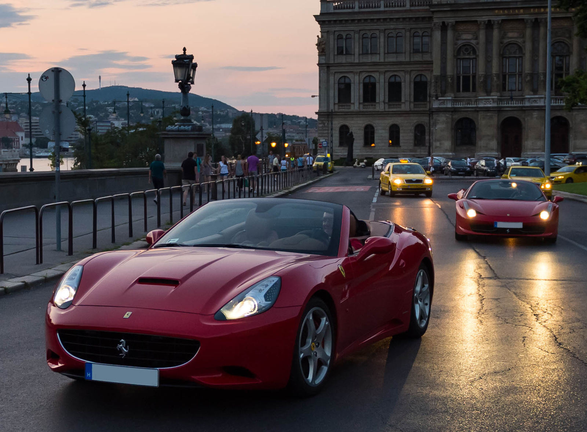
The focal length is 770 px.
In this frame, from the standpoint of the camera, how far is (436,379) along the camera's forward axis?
5551 mm

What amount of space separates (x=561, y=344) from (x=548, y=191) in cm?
2109

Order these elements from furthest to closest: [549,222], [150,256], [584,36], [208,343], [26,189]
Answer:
[584,36]
[26,189]
[549,222]
[150,256]
[208,343]

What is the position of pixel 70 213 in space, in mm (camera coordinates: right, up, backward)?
(-3574, 38, -12352)

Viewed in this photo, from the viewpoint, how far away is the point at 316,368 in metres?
5.13

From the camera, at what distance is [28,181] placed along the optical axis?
19.5m

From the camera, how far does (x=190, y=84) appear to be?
29.7 meters

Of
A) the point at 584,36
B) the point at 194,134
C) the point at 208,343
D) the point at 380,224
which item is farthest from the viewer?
the point at 584,36

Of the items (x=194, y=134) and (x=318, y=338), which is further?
(x=194, y=134)

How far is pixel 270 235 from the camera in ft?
19.6

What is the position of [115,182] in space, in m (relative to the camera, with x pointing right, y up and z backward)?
(-5.92, 1.11, -25.58)

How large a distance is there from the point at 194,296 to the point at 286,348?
64cm

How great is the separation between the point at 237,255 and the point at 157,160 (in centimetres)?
2052

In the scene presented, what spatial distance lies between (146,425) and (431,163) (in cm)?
5725

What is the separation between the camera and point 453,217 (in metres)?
22.4

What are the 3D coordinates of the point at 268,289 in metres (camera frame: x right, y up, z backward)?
(-0.16, -0.46, -4.79)

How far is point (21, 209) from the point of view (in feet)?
37.6

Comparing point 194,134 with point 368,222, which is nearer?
point 368,222

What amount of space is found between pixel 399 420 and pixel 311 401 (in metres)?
0.62

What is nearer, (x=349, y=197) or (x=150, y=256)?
(x=150, y=256)

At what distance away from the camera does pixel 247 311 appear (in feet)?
15.2

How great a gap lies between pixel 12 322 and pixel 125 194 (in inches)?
367

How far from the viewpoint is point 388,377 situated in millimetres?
5609
